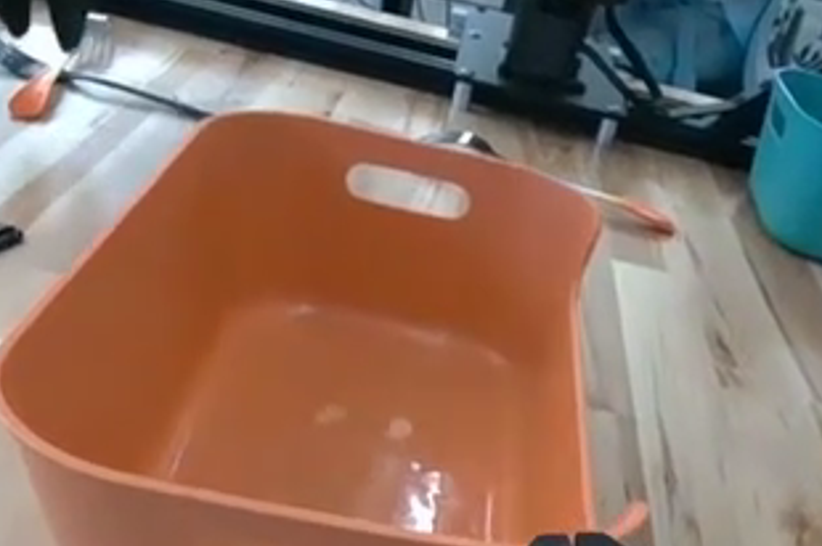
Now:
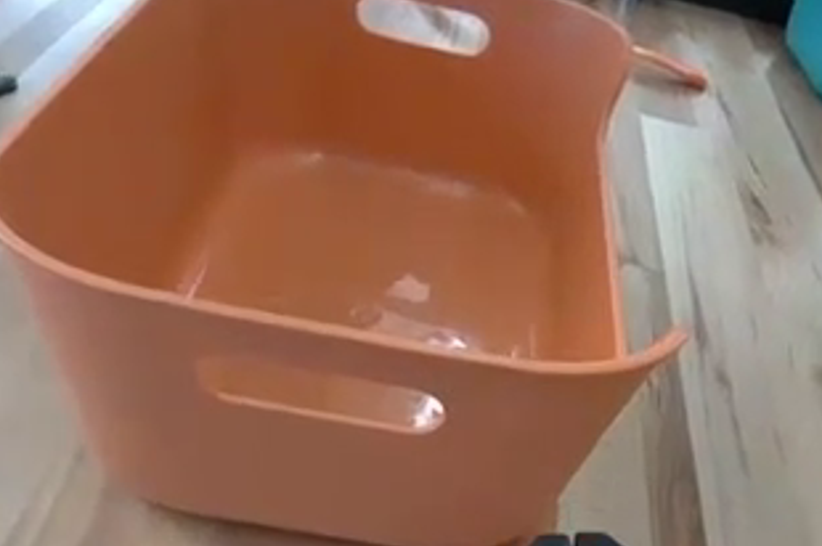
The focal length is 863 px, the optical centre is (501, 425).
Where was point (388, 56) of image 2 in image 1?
[374, 219]
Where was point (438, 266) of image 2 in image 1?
[419, 416]
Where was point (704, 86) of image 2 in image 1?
[672, 231]
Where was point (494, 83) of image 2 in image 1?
[474, 244]
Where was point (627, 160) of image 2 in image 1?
[599, 305]
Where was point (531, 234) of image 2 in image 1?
[508, 381]
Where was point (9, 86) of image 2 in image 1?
[17, 238]
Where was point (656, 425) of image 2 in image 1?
out of view
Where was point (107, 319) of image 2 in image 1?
[107, 503]
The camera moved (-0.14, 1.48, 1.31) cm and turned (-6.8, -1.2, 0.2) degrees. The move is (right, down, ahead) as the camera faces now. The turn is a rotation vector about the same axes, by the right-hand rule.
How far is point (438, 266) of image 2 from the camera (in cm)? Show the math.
Same point in image 1: (419, 416)
Lens distortion: small
Without the rotation = (419, 416) rotated by (6.8, 1.2, -0.2) degrees = (436, 313)
Parallax in y = 313 − 266 = 47 px
Pixels from centre = 313 − 425 = -112 px
Depth = (focal length × move down − pixels from centre × move ahead) ÷ parallax = (863 × 1.48 − (-112) × 1.31) ÷ 47 = (1277.24 − (-146.72)) ÷ 47 = 1423.96 ÷ 47 = 30.3 cm
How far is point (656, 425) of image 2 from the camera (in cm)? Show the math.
Same point in image 1: out of view, so can't triangulate
Depth ≈ 27.5 cm
